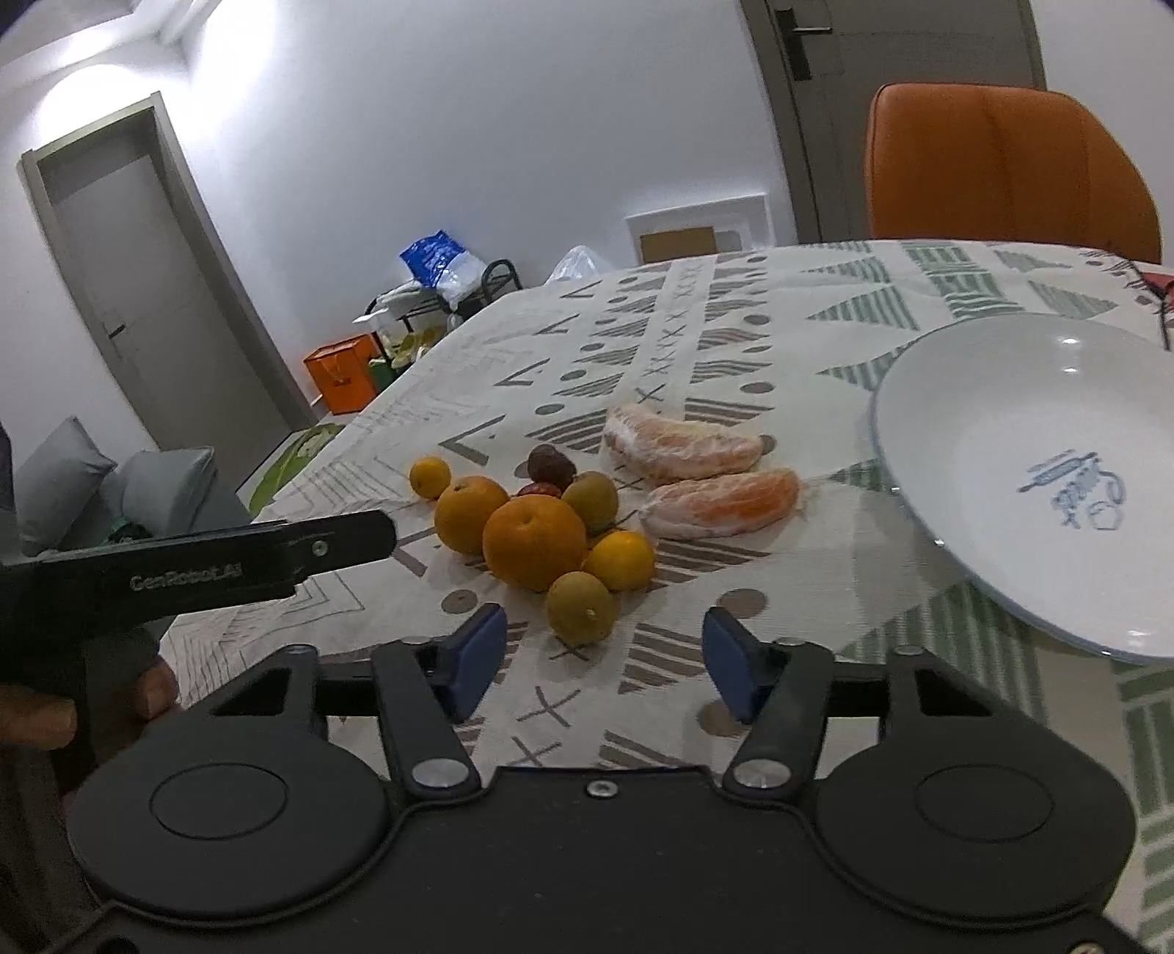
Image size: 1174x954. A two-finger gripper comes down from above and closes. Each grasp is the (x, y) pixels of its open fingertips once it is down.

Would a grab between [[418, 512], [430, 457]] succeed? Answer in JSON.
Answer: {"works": true}

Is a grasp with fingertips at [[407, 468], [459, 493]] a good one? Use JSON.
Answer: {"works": true}

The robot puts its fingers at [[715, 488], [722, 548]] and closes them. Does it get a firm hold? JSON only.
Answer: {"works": true}

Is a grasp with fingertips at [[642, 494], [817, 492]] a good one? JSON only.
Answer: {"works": true}

